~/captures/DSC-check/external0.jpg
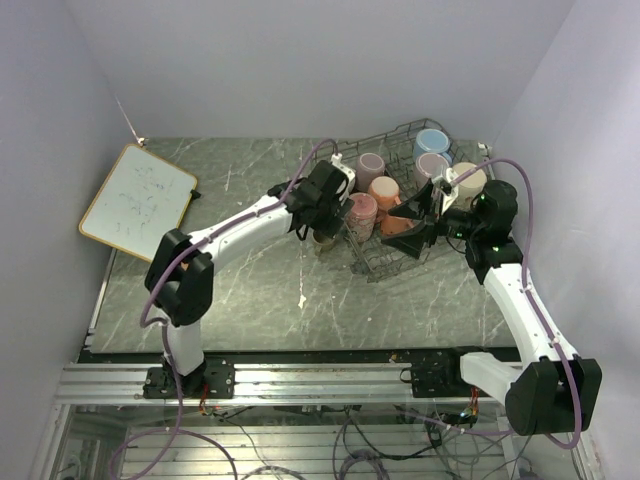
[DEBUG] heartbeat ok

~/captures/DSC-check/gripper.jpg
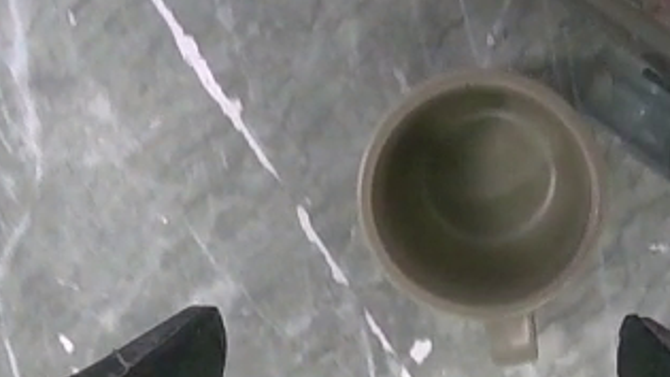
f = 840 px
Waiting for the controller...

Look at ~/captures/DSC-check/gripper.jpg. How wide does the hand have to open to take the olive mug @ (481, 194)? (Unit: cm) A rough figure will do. about 6 centimetres
